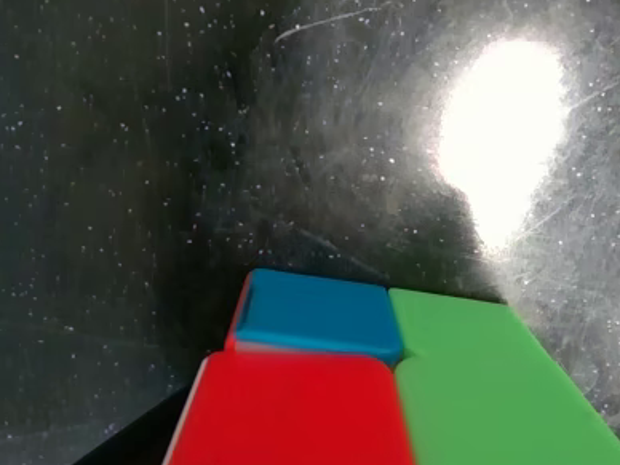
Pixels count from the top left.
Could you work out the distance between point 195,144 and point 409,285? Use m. Approx. 0.047m.
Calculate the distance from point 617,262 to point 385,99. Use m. Approx. 0.057m.
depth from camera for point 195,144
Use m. Approx. 0.093m.
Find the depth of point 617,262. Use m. Approx. 0.098m.
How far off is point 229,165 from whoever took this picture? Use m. Approx. 0.094m.
